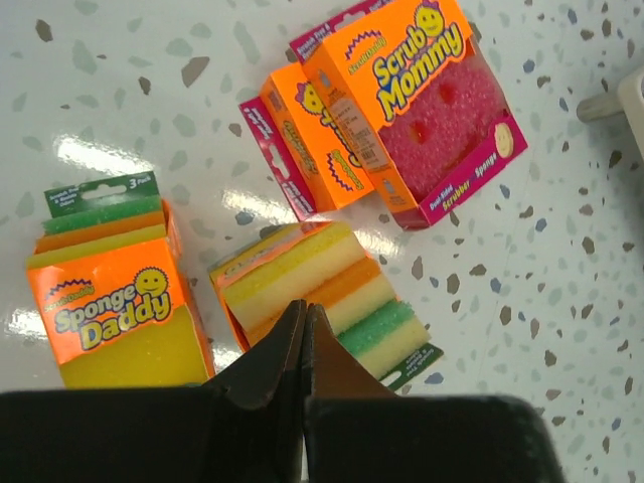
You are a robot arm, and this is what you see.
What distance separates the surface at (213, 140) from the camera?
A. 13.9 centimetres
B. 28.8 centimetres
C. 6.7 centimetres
B
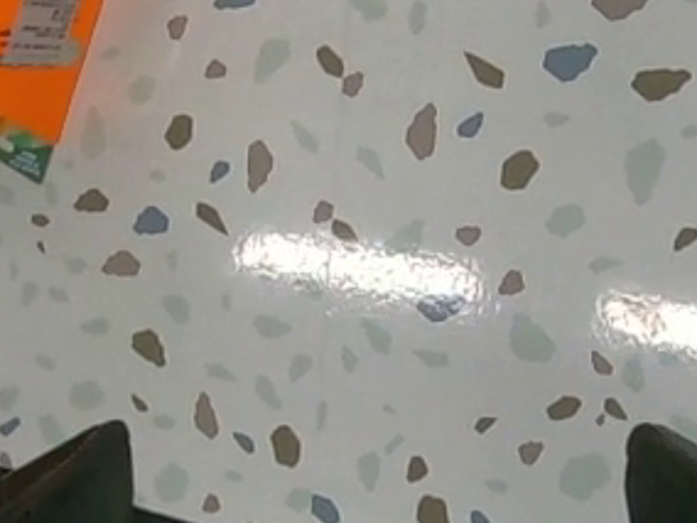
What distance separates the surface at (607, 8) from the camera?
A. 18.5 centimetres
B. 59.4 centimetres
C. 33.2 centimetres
C
